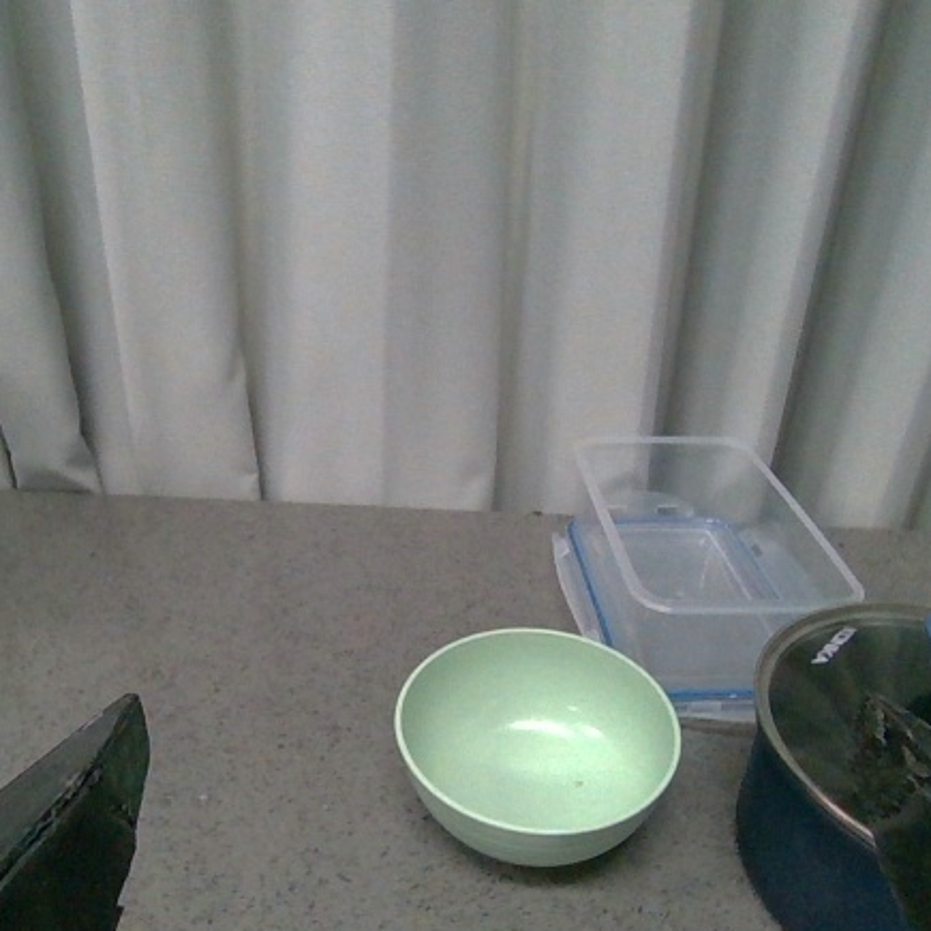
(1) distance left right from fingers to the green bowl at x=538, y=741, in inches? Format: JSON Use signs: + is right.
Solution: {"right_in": 2.3}
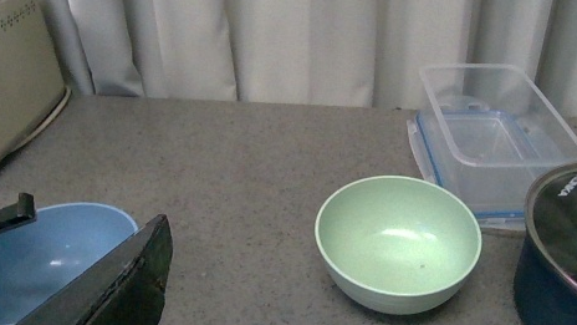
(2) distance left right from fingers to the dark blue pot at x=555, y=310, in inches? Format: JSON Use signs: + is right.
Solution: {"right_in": 5.9}
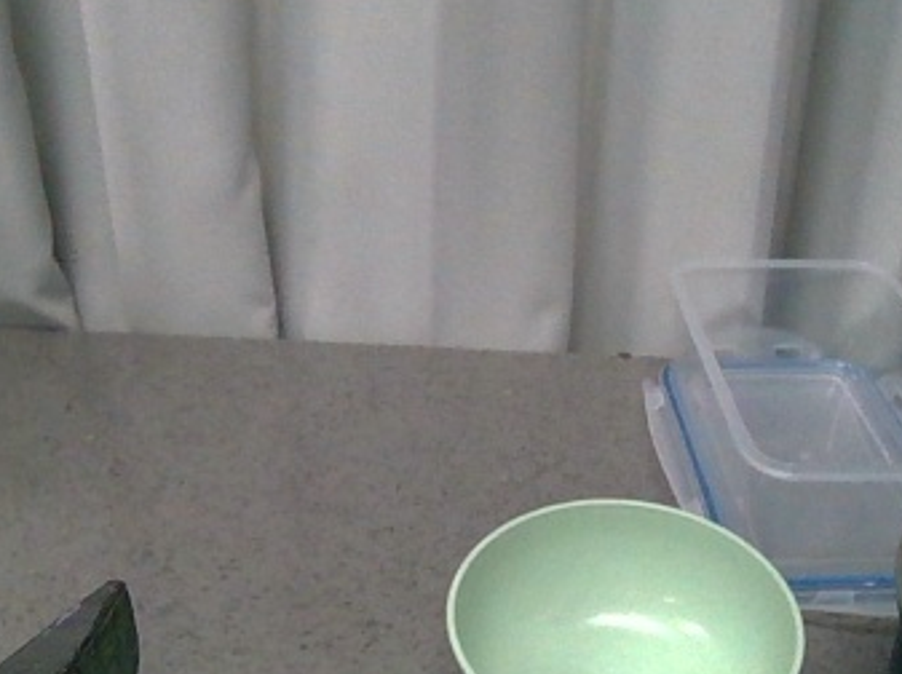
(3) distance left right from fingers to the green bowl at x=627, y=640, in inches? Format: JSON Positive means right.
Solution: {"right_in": 2.3}
